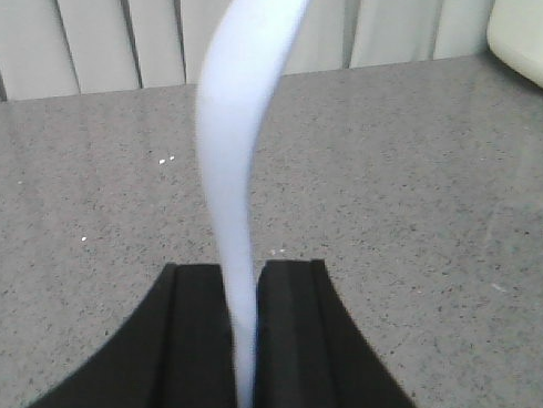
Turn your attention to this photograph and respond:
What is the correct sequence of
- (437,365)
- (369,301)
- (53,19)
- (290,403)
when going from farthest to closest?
1. (53,19)
2. (369,301)
3. (437,365)
4. (290,403)

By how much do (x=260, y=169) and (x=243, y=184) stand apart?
0.481 meters

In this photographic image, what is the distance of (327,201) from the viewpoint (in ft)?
1.766

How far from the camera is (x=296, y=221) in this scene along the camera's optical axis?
0.515 metres

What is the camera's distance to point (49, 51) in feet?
2.188

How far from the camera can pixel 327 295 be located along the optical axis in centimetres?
10.4

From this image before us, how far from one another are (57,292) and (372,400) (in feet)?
1.370

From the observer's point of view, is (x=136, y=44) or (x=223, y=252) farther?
(x=136, y=44)

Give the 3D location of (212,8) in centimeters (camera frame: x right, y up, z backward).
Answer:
(-7.4, 24.7, -67.6)

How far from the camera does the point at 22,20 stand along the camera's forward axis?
636mm

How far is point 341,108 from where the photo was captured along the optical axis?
681mm

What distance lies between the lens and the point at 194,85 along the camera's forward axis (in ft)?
2.388

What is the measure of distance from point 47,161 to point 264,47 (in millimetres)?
557

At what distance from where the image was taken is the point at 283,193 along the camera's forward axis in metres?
0.548

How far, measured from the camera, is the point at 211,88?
0.306 ft

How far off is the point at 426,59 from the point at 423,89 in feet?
0.307

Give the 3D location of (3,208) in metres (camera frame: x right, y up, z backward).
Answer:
(-0.261, -0.005, -0.529)

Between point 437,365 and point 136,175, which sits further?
point 136,175

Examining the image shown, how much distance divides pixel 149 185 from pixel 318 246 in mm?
189

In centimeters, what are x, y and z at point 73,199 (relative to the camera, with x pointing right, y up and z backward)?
(-19.7, 0.5, -54.1)

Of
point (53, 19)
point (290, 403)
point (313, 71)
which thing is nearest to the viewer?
point (290, 403)

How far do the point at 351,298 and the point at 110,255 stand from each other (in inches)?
8.21

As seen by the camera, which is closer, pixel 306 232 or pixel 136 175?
pixel 306 232
